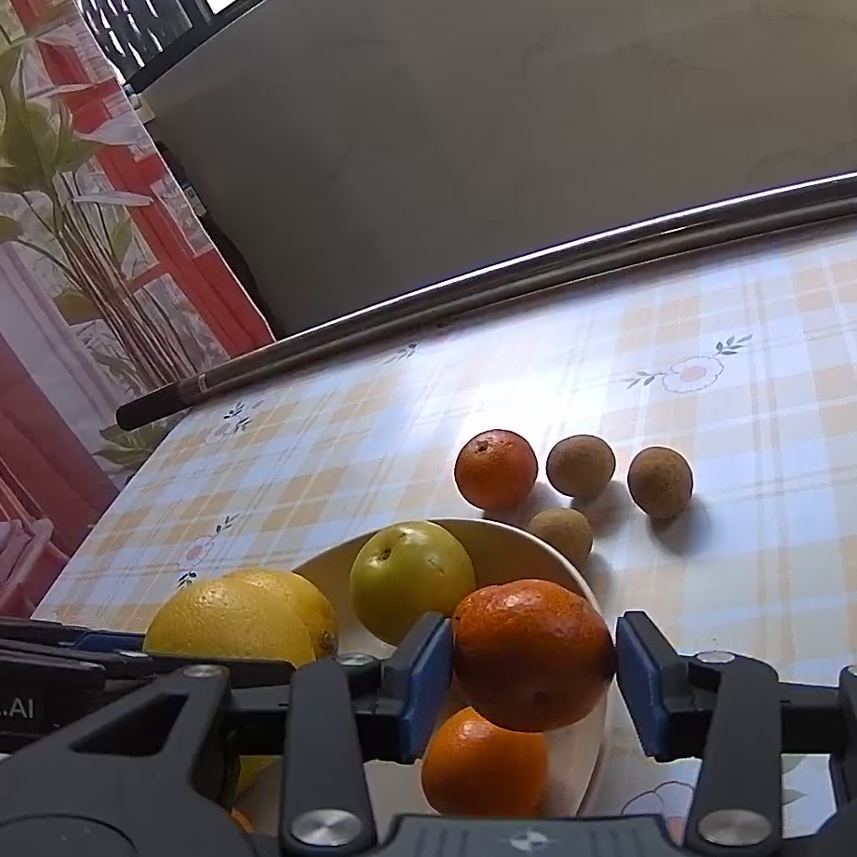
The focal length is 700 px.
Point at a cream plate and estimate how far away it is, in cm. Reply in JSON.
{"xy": [505, 555], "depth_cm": 25.7}
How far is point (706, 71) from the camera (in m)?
1.187
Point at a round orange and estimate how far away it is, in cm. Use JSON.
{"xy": [479, 769], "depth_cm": 17.4}
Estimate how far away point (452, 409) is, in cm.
41.3
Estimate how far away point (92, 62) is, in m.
0.794
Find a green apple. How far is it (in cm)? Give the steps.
Pixel: (412, 567)
Edge pixels: (352, 607), (462, 546)
Span in pixels = sqrt((462 - 352)^2 + (607 - 546)^2) = 126 px
True span ≈ 4.8 cm
Distance from the camera = focal length * true span / span in pixels = 700 * 4.8 / 126 = 26.7 cm
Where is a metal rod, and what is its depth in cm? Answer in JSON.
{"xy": [722, 222], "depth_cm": 43.1}
